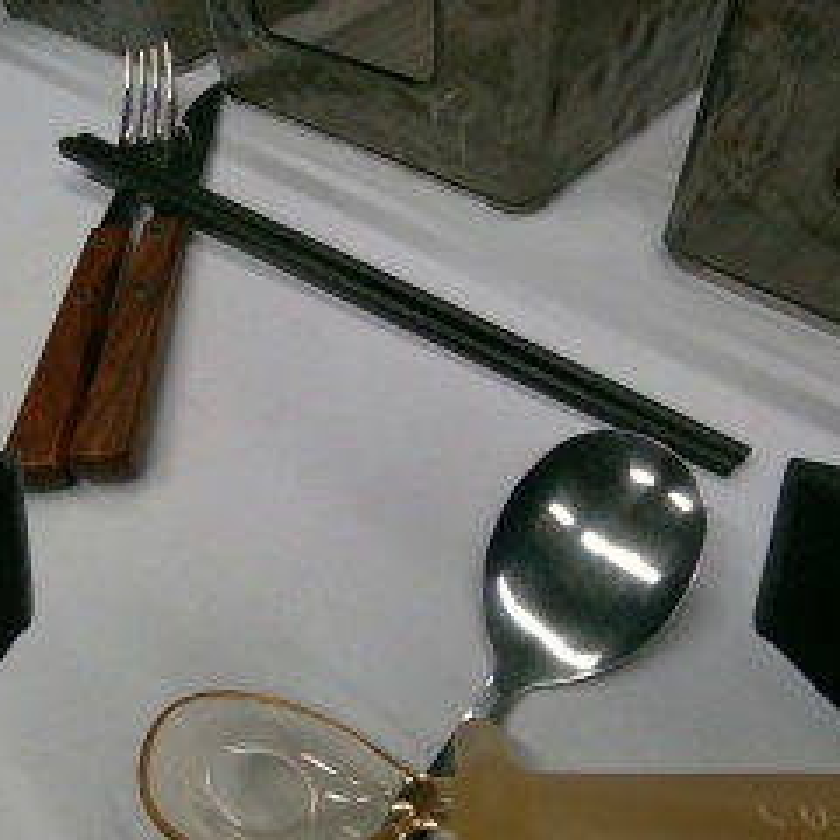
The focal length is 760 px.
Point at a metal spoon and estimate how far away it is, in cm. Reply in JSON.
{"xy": [600, 530], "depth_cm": 14.1}
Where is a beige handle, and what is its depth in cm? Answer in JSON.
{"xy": [512, 803], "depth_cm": 11.5}
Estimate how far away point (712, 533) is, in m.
0.152
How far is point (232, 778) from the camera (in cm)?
13.2
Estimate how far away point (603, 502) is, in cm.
14.3
